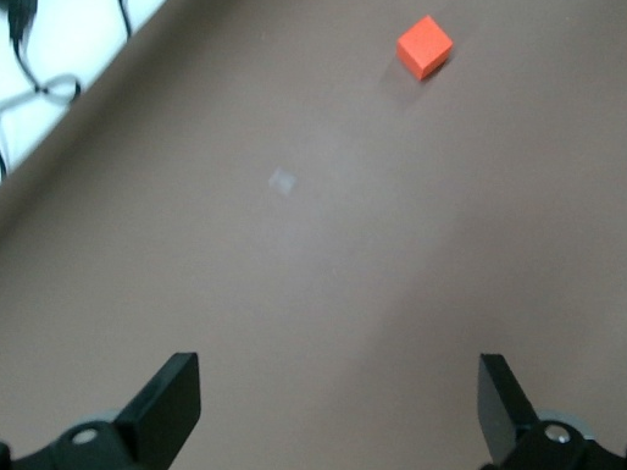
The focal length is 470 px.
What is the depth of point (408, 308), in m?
0.593
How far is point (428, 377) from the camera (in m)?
0.585
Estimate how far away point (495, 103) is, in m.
0.615
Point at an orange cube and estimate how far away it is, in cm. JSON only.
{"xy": [425, 45], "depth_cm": 57.9}
